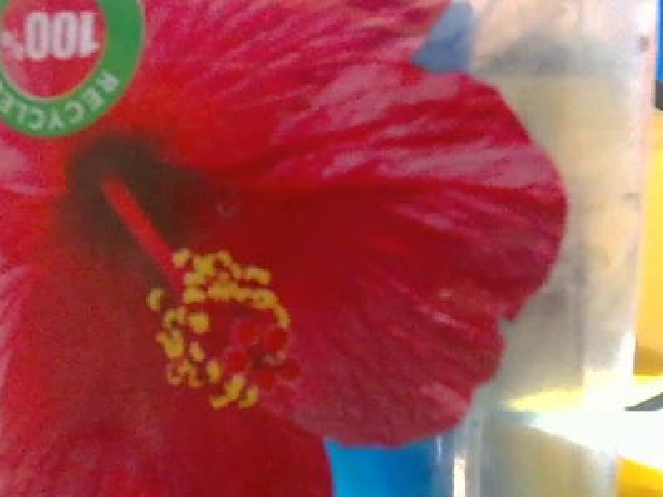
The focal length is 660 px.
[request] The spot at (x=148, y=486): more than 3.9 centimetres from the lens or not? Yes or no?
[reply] yes
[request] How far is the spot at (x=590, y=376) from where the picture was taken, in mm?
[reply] 58 millimetres
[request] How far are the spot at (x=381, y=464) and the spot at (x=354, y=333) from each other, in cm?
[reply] 1.1 centimetres
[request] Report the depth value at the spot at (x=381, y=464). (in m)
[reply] 0.053 metres
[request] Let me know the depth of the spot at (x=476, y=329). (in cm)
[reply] 5.5 centimetres
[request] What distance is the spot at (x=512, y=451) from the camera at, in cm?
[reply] 5.6 centimetres
